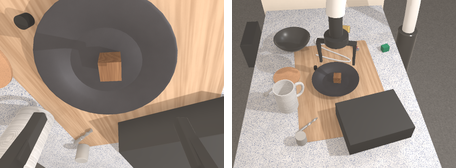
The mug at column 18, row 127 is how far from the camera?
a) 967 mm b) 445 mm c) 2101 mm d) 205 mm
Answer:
d
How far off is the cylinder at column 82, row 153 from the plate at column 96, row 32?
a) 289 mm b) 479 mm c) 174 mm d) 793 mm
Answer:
a
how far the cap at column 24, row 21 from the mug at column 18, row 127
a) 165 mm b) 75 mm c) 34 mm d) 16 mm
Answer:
a
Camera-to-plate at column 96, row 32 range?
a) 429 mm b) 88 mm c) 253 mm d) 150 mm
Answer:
d
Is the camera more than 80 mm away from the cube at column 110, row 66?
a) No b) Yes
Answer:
b
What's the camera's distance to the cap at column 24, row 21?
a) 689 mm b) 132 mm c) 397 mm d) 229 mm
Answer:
b
